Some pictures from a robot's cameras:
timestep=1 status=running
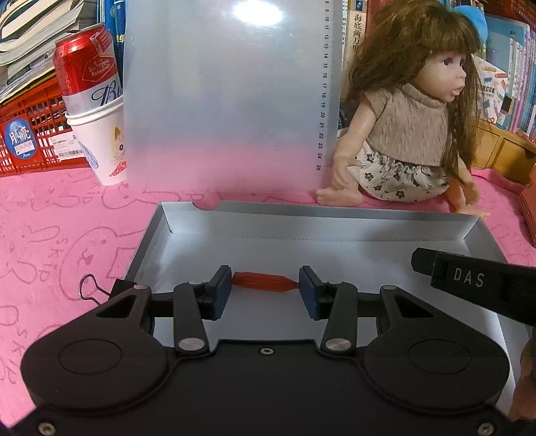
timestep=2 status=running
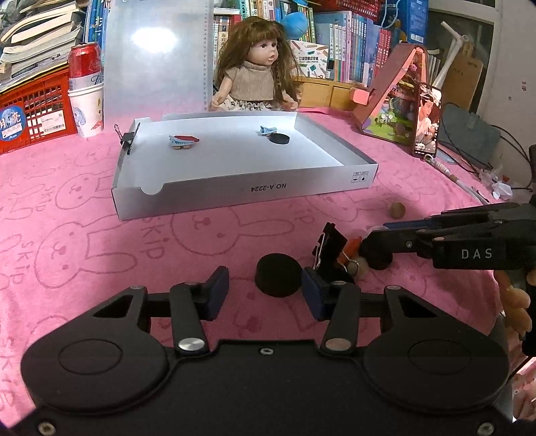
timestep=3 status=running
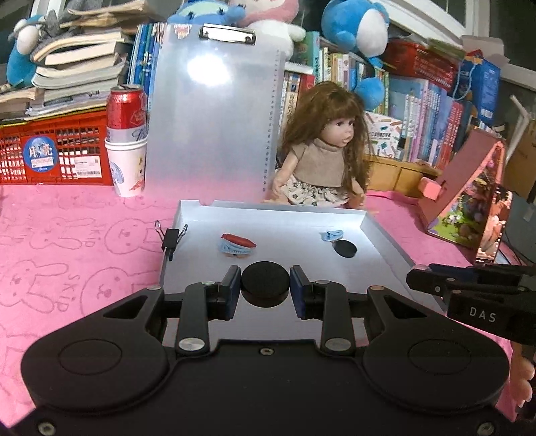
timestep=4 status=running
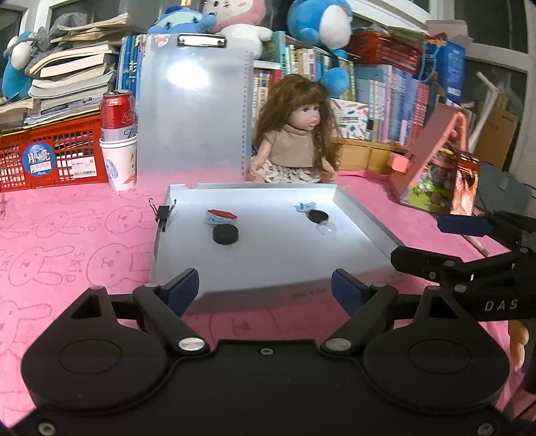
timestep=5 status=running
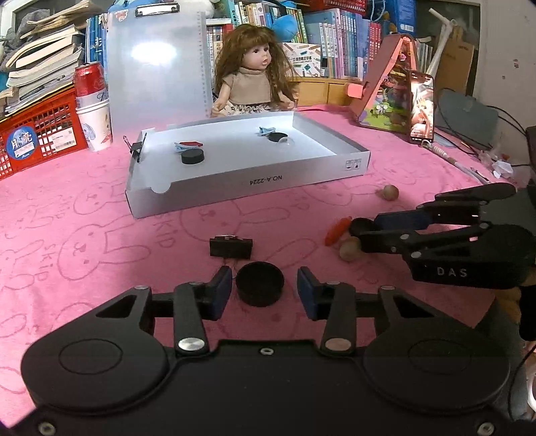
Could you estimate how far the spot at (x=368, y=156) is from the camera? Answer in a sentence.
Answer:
By my estimate, the spot at (x=368, y=156) is 31.2 cm from the camera.
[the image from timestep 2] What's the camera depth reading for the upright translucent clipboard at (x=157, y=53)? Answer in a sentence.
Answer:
Measured from the camera, the upright translucent clipboard at (x=157, y=53) is 38.4 cm away.
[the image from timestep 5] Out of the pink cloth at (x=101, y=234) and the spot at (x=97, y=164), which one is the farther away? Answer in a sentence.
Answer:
When the pink cloth at (x=101, y=234) and the spot at (x=97, y=164) are compared by camera distance, the farther is the spot at (x=97, y=164).
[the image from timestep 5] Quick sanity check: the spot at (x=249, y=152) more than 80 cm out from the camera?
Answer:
No
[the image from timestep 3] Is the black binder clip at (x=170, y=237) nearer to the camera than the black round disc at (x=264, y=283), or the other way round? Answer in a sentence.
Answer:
Looking at the black round disc at (x=264, y=283) and the black binder clip at (x=170, y=237), the camera sits closer to the black round disc.
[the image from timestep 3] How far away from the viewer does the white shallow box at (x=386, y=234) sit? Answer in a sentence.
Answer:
The range from the camera to the white shallow box at (x=386, y=234) is 34.8 cm.
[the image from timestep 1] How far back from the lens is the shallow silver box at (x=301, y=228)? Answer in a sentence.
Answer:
The shallow silver box at (x=301, y=228) sits 19.2 cm from the camera.
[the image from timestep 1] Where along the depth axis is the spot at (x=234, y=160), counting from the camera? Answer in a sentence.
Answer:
From where the picture was taken, the spot at (x=234, y=160) is about 24.6 cm away.
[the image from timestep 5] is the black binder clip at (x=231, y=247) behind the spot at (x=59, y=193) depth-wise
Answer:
No
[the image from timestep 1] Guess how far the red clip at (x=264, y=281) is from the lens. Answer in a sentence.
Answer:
Seen from the camera, the red clip at (x=264, y=281) lies at a depth of 16.4 cm.
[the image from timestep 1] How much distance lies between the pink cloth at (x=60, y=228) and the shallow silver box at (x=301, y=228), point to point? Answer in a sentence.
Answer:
From the pink cloth at (x=60, y=228) to the shallow silver box at (x=301, y=228) it is 24.8 cm.
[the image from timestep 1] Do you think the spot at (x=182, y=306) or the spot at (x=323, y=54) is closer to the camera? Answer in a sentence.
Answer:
Comparing the spot at (x=182, y=306) and the spot at (x=323, y=54), the smaller distance from the camera belongs to the spot at (x=182, y=306).
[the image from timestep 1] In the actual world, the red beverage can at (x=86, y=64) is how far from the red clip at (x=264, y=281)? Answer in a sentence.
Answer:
The vector from the red beverage can at (x=86, y=64) to the red clip at (x=264, y=281) has a length of 24.4 cm.
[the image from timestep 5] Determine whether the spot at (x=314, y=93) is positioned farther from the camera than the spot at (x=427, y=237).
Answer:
Yes
